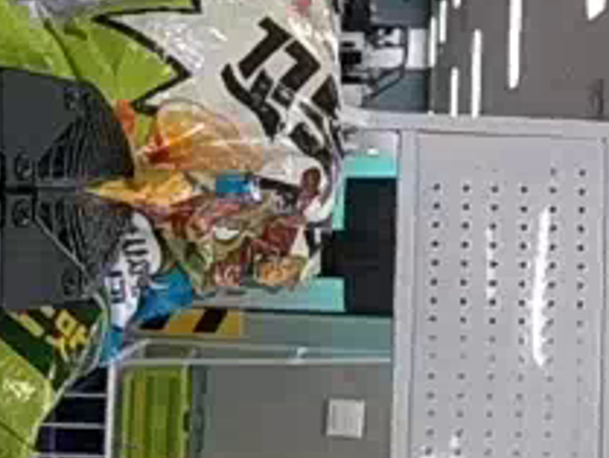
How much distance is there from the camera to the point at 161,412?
77.01 inches

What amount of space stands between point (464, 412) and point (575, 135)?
0.25 m

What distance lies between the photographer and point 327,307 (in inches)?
89.66

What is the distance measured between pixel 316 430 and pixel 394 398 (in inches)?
71.23

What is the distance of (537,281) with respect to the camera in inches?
20.74

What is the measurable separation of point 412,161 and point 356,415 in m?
1.84

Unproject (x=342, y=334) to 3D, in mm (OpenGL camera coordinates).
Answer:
(139, -370, -2269)

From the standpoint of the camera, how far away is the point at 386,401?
87.73 inches

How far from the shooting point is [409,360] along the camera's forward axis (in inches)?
21.09

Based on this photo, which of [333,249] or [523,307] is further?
[333,249]

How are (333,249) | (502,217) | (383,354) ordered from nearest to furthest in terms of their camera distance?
(502,217) < (333,249) < (383,354)

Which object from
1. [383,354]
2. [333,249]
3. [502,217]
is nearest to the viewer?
[502,217]

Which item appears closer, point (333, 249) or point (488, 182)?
point (488, 182)

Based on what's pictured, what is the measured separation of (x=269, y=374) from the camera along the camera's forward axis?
2286 millimetres

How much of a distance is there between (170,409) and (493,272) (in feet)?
5.29

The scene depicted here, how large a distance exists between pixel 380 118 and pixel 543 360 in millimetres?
248

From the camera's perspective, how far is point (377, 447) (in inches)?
87.73

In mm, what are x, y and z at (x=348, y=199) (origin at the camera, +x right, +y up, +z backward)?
(109, 73, -1542)

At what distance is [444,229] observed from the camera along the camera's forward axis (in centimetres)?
53.0

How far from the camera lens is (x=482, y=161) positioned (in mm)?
527

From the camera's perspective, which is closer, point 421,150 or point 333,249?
point 421,150

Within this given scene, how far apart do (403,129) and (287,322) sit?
181.5 cm

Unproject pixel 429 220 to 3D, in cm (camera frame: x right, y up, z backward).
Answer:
(10.7, 0.8, -53.1)
